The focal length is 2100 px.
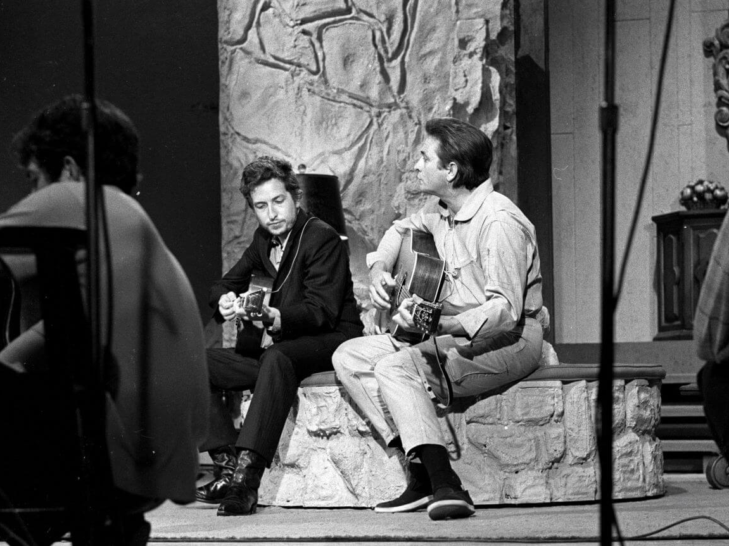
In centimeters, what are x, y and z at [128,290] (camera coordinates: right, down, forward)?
(-39, 3, 349)

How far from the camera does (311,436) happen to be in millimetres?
7998

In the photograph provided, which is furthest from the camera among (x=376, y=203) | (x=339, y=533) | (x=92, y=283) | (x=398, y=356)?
(x=376, y=203)

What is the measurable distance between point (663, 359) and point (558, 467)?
14.3ft

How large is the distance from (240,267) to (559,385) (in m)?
1.71

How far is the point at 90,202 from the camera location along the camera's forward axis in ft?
10.1

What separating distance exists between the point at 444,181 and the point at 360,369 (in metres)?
0.78

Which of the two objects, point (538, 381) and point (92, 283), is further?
point (538, 381)

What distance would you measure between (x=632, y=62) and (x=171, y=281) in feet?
32.5

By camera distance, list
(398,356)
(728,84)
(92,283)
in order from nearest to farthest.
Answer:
(92,283)
(398,356)
(728,84)

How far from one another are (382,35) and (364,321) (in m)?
1.45

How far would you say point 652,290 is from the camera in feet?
42.6

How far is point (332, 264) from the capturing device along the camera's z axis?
8.21 meters

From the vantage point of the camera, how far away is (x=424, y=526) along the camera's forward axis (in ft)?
21.0

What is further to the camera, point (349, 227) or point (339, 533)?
point (349, 227)

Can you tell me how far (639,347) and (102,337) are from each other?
8.93 meters

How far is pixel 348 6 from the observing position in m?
10.6

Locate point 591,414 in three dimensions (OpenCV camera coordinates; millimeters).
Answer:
(841, 522, 7756)

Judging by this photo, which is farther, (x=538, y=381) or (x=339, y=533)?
(x=538, y=381)

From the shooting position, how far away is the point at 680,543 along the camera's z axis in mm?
5576

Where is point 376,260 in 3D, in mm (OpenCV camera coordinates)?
(46, -46, 7949)

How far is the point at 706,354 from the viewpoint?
389 centimetres

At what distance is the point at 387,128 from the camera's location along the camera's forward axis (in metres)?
10.6
